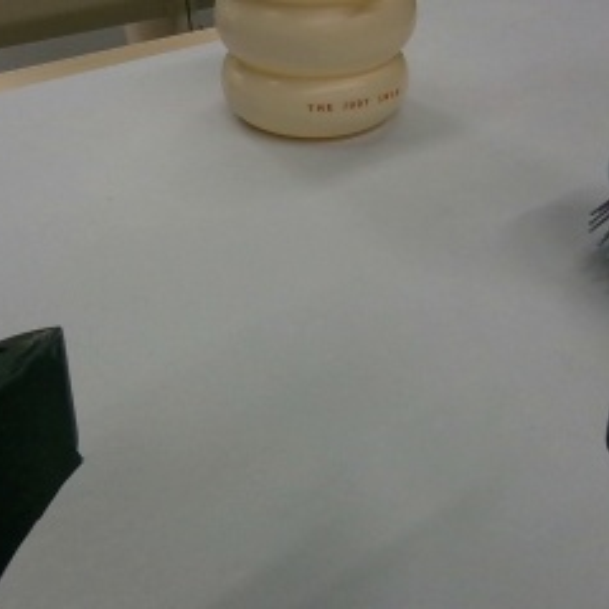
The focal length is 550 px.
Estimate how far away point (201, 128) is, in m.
0.306
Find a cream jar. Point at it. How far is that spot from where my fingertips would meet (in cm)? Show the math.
Where the fingertips would meet: pixel (343, 341), depth ≈ 11.4 cm
Cream jar: pixel (313, 67), depth ≈ 26.2 cm
Forward = object depth - fingertip depth = 26.2 - 11.4 = 14.8 cm
Right of the fingertips ≈ -0.2 cm
Down from the fingertips ≈ -12.1 cm
Distance = √(forward² + right² + down²) = √(14.8² + (-0.2)² + (-12.1)²) = 19.1 cm
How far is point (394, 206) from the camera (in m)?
0.249
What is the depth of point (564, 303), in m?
0.203
